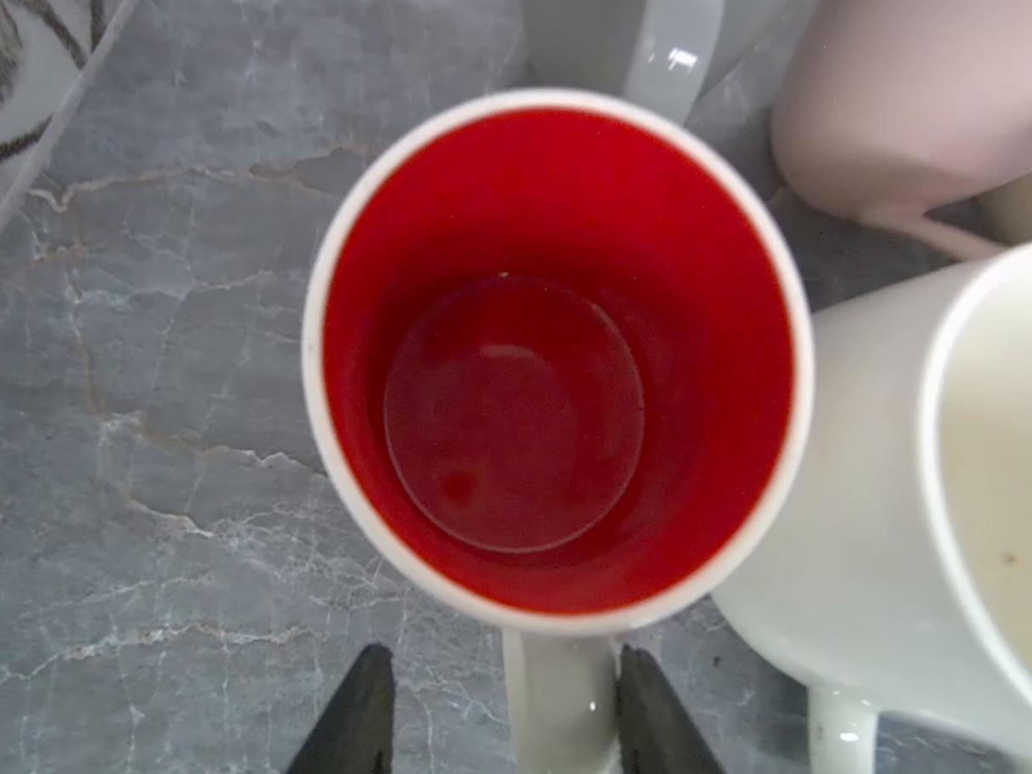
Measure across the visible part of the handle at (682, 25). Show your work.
Physical size ≈ 1.4 cm
Edges: (641, 19), (718, 31)
Apparent size = √((718 − 641)² + (31 − 19)²) = 78 px
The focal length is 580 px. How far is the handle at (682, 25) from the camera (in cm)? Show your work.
Depth = focal length × physical size / apparent size = 580 × 1.4 / 78 = 10.4 cm
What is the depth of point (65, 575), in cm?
14.6
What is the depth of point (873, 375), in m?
0.099
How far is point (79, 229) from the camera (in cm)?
16.9
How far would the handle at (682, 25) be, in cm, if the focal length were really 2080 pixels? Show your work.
Depth = focal length × physical size / apparent size = 2080 × 1.4 / 78 = 37.3 cm
